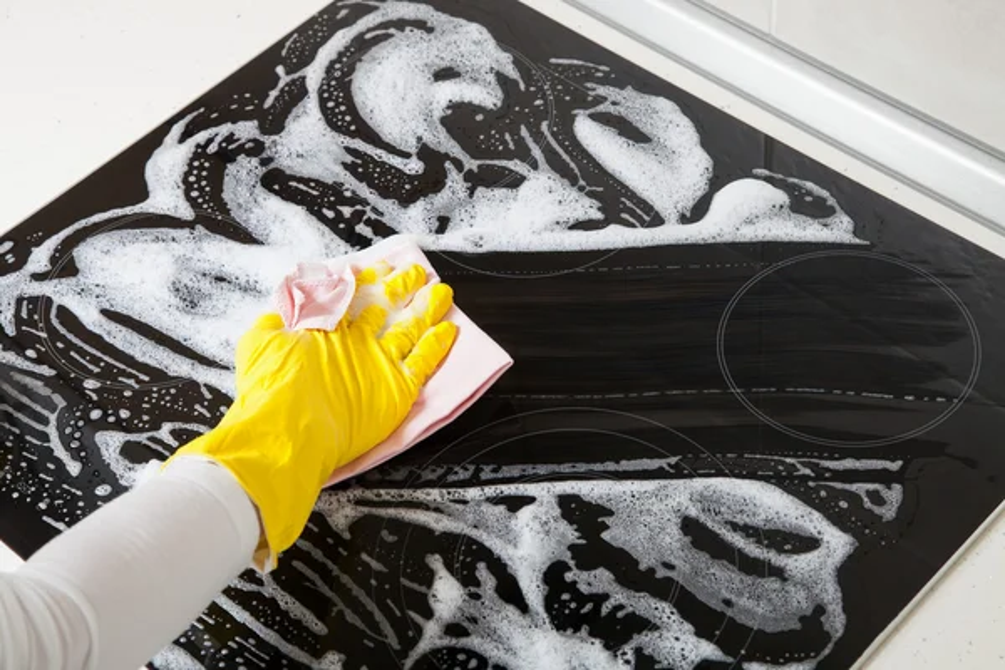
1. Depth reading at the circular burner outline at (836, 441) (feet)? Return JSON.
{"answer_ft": 4.4}
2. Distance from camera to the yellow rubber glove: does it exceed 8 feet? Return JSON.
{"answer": false}
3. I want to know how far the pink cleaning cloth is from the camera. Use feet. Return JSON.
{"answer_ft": 4.4}
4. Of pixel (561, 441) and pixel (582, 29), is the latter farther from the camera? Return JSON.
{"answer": true}
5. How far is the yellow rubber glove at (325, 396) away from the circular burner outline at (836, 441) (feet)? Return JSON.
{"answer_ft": 1.2}
